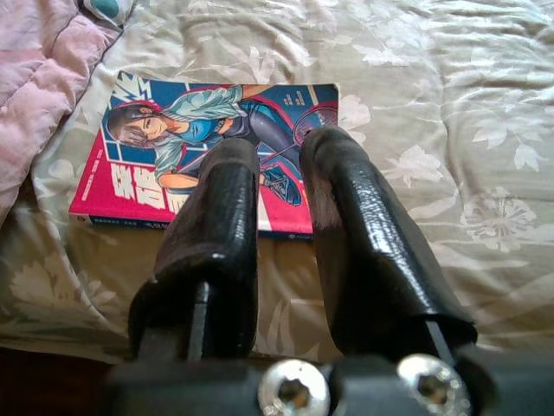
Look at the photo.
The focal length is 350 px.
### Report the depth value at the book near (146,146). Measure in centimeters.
29.4cm or so.

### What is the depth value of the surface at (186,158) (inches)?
11.4in or so.

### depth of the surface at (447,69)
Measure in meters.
0.374m, roughly.

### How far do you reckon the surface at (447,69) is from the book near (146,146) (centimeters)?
Looks like 32.8cm.

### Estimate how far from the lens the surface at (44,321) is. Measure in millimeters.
The surface at (44,321) sits about 281mm away.

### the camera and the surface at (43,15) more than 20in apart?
No

